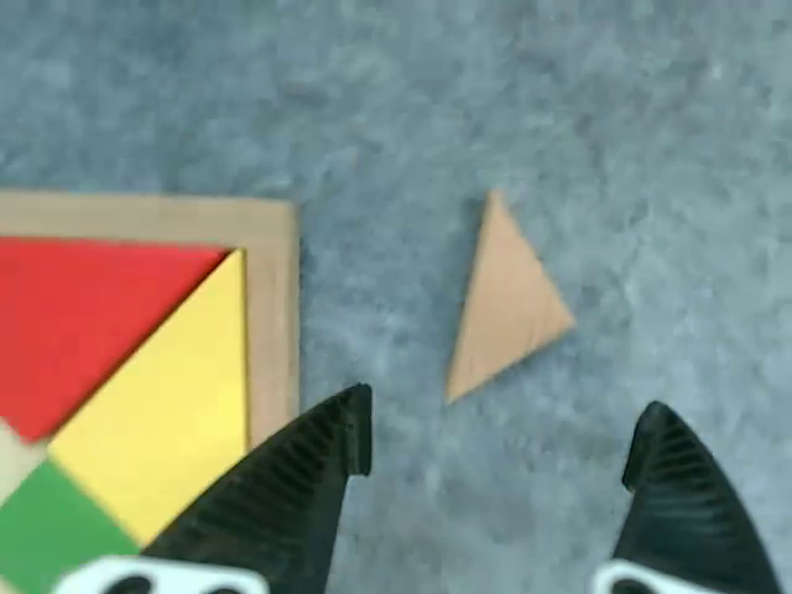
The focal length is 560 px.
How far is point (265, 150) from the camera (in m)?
0.13
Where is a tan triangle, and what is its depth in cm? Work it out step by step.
Pixel: (515, 312)
Edges: (467, 295), (573, 318)
Span in the image = sqrt((573 - 467)^2 + (318 - 295)^2) = 108 px
True span ≈ 2.3 cm
Distance = focal length * true span / span in the image = 560 * 2.3 / 108 = 11.9 cm
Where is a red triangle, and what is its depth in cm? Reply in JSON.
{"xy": [81, 302], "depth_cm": 12.5}
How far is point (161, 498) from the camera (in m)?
0.13
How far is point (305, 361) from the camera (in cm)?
13.4
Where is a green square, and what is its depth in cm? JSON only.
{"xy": [56, 531], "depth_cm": 13.4}
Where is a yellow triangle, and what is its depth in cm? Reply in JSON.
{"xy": [157, 433], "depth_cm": 12.9}
